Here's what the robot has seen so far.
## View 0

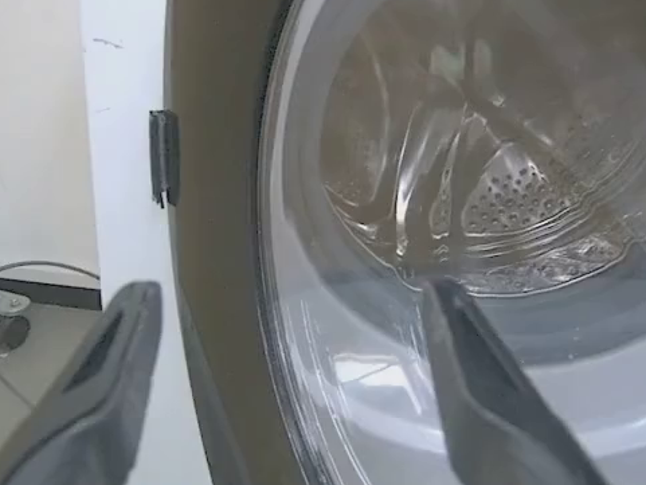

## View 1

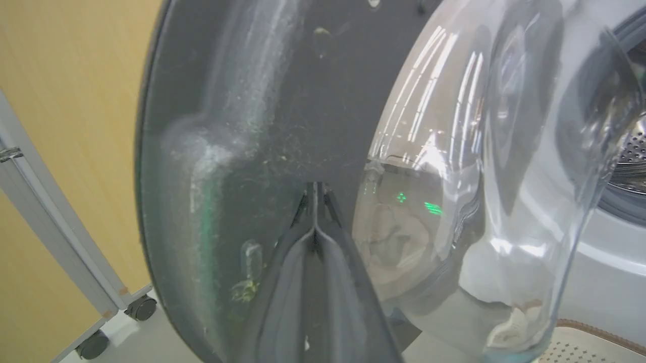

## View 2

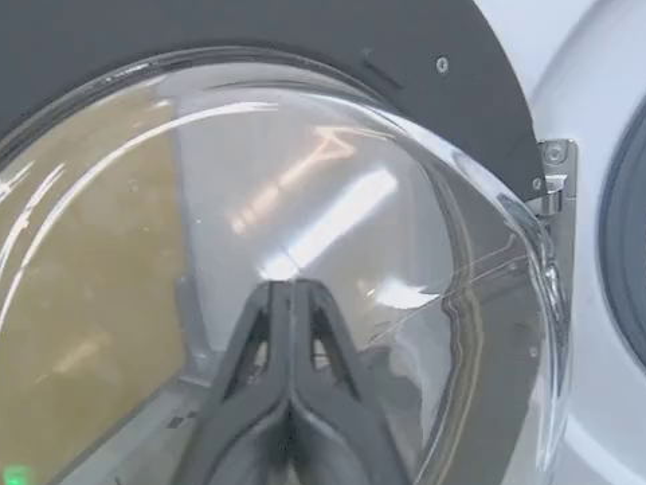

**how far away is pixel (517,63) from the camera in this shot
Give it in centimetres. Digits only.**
43.2

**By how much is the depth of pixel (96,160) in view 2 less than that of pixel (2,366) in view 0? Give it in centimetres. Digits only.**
76.4

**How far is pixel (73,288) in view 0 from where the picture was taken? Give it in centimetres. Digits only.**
112.2

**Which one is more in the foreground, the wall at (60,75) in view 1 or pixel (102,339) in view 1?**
wall at (60,75) in view 1

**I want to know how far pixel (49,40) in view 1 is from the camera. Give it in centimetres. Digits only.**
30.7

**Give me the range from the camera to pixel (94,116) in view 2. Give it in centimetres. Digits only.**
23.0

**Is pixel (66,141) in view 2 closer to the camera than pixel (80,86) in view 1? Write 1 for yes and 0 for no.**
1

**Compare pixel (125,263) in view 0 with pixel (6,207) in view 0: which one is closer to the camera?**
pixel (125,263) in view 0

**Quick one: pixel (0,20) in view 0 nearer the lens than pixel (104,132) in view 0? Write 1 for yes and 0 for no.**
0

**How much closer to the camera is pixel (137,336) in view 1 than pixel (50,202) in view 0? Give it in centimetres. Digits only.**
47.5

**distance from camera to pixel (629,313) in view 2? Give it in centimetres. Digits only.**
47.6

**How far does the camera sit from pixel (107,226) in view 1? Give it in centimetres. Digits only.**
45.4

